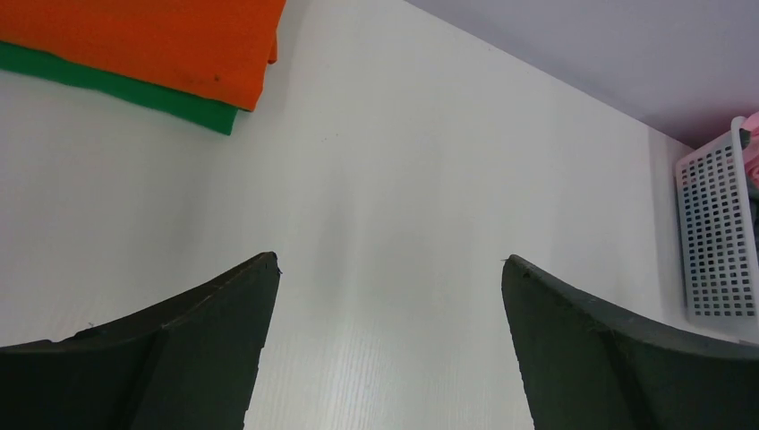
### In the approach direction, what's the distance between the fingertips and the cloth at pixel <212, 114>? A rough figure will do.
approx. 20 centimeters

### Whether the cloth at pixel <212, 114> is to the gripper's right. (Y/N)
N

